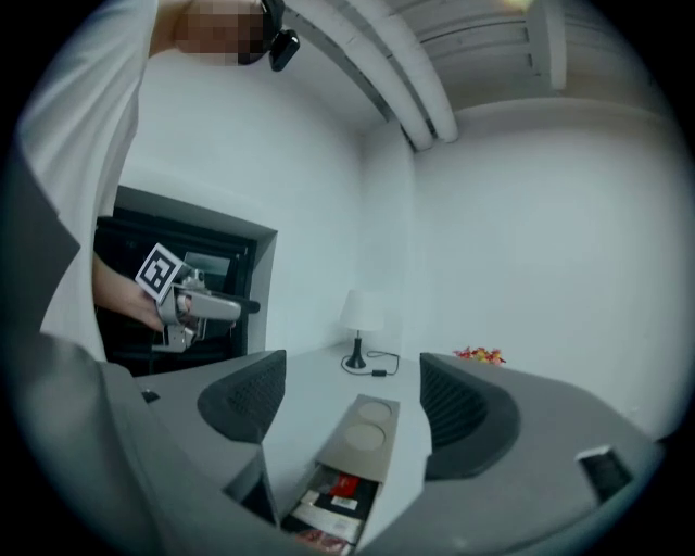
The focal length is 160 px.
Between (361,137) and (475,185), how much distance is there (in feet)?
3.720

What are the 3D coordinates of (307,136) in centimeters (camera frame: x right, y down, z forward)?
(-26.4, -91.2, 86.4)

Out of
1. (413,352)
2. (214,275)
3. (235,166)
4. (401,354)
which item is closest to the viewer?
(235,166)

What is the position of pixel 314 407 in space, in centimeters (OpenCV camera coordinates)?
(-10.0, 38.9, 39.9)

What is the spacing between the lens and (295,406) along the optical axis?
0.392m

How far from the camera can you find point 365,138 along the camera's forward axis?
132.1 centimetres

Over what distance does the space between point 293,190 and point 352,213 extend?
0.487 metres

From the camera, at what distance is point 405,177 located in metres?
1.006

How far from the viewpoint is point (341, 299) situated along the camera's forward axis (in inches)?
41.80

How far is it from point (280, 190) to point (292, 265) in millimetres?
395

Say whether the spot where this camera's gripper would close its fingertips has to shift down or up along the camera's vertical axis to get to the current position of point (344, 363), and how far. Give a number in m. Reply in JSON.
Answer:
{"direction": "down", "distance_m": 0.376}

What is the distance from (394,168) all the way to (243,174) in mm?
1004

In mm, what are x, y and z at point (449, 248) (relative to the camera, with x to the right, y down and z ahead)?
(661, -179, 968)

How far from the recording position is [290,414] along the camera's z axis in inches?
13.93

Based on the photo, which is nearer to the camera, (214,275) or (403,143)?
(214,275)

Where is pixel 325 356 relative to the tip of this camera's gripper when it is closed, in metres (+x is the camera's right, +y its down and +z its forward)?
(-0.113, 0.371, 0.690)

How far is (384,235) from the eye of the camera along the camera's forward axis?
1.058m

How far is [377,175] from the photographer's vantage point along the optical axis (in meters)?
1.170

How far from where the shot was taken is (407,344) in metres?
0.932

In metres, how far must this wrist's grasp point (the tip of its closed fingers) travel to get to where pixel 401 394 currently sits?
0.563

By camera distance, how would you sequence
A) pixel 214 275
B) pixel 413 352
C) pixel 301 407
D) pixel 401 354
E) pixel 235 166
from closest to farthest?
pixel 301 407, pixel 235 166, pixel 214 275, pixel 401 354, pixel 413 352

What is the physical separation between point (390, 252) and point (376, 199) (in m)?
0.447

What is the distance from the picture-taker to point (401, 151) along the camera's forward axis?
1049 millimetres

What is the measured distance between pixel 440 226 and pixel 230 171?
4.109ft

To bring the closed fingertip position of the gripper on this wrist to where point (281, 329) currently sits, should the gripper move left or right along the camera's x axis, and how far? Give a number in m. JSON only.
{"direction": "left", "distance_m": 0.306}

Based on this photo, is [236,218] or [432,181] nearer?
[236,218]

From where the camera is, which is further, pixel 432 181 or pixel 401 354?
pixel 432 181
